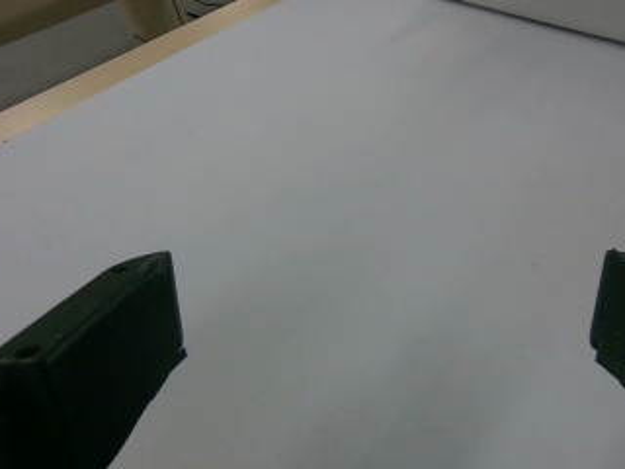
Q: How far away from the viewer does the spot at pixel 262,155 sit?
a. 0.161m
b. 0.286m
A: b
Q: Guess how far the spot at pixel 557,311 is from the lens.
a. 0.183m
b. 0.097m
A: a
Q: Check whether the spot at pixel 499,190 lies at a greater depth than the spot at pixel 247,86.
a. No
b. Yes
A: a
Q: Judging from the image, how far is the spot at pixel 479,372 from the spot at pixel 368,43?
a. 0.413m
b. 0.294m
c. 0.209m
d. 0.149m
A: b
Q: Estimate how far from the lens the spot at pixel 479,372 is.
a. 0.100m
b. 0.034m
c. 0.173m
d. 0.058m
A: c
